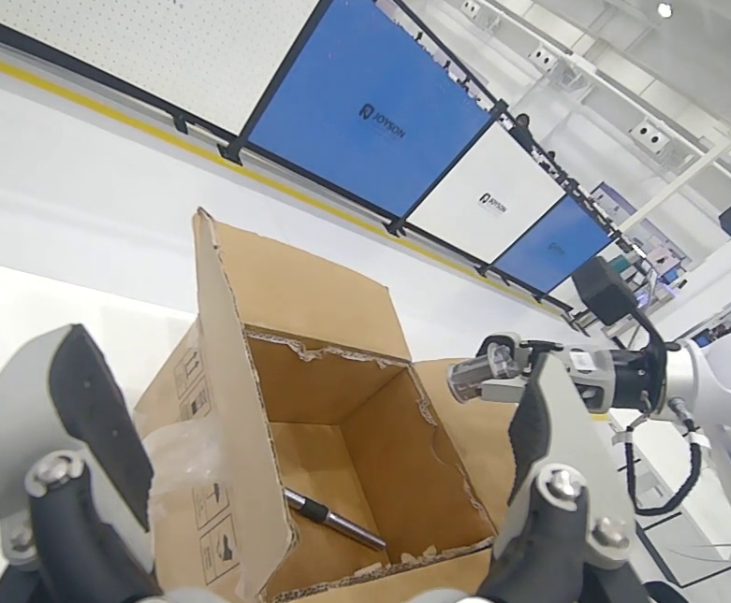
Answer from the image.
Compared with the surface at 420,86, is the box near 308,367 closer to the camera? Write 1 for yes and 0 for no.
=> 1
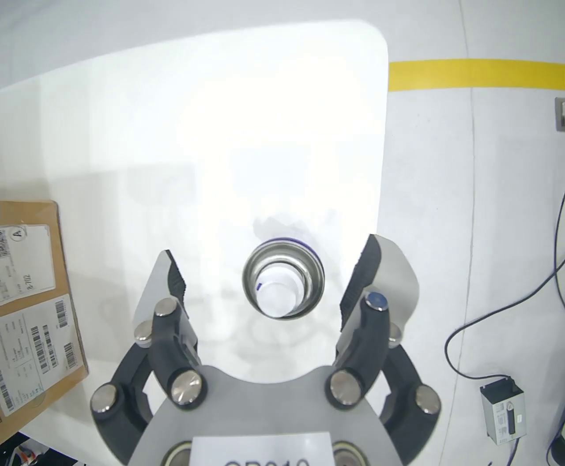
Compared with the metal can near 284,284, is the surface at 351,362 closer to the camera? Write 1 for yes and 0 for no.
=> 1
